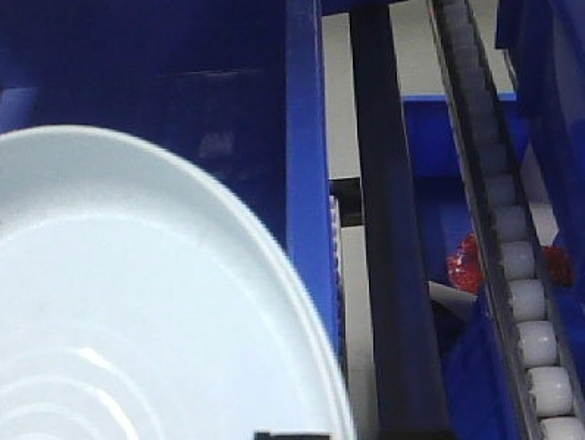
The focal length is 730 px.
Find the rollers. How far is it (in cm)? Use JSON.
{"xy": [534, 348], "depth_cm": 45.9}
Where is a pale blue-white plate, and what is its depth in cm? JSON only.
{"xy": [72, 399], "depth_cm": 17.4}
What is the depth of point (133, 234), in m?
0.175
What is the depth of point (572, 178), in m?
0.464
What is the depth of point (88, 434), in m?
0.170
